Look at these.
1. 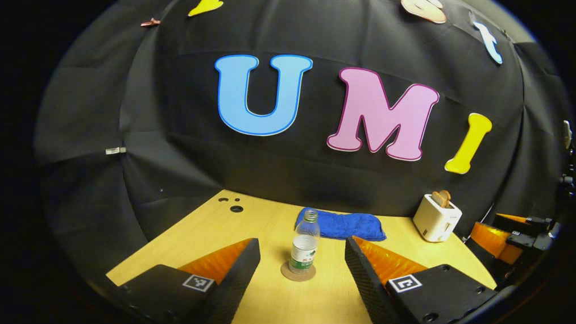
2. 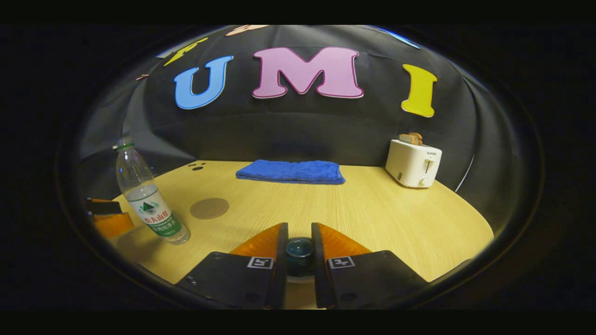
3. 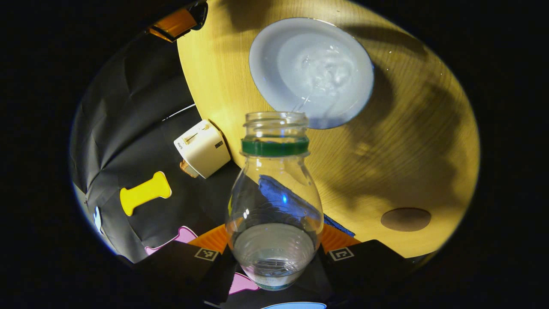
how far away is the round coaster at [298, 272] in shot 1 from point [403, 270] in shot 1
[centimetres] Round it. 38
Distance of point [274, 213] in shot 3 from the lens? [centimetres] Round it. 8
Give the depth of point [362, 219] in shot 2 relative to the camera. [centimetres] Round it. 25
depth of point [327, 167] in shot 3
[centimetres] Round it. 20
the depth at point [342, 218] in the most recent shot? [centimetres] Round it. 27
